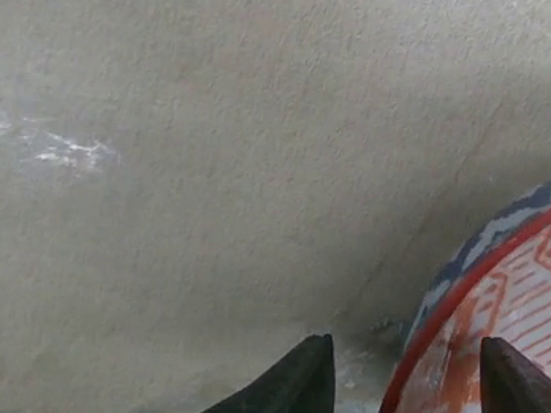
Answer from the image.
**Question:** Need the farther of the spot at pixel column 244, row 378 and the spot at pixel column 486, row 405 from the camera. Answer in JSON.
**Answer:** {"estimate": "spot at pixel column 244, row 378"}

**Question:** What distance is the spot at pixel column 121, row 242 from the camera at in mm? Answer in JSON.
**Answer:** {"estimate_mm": 160}

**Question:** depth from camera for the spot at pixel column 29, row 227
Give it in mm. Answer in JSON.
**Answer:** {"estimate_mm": 159}

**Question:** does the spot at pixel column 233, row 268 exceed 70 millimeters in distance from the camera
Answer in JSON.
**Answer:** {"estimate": true}

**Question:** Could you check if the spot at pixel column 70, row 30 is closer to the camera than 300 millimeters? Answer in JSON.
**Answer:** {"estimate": true}

